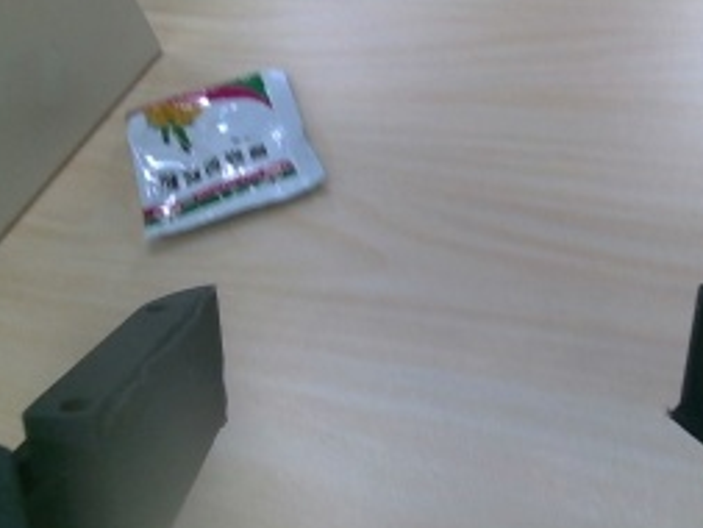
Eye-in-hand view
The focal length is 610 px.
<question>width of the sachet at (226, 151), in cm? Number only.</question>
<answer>6.7</answer>
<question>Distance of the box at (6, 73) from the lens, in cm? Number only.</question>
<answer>22.6</answer>
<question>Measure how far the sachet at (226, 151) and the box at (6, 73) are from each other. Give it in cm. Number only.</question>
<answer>8.6</answer>
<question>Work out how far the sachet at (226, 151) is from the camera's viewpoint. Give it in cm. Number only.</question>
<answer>23.3</answer>
